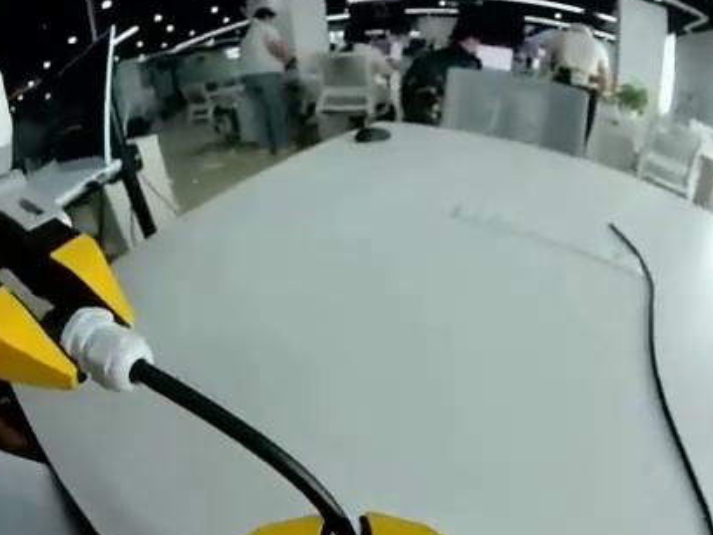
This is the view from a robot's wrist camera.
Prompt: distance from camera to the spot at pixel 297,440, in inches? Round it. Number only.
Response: 10

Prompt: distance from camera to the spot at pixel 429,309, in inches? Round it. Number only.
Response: 15

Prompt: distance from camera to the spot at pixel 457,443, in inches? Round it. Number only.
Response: 10

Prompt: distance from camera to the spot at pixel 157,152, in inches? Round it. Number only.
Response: 69

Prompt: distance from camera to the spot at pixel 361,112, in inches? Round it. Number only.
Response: 114

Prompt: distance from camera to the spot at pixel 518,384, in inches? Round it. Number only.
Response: 11

